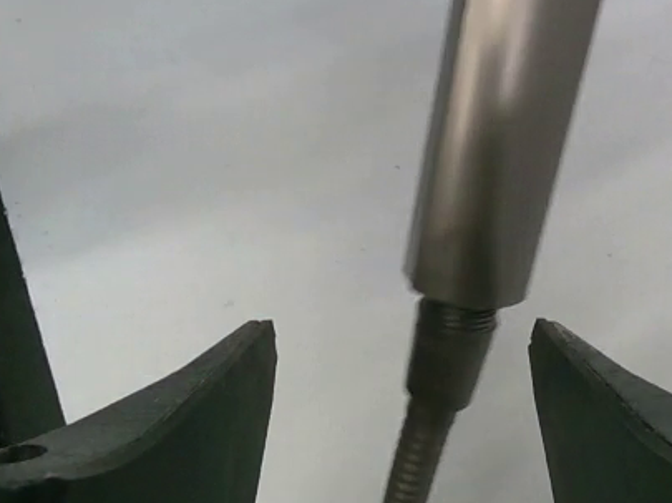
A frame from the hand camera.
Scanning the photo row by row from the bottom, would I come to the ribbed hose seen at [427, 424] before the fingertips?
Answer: yes
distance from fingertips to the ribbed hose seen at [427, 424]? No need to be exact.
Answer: roughly 4 centimetres
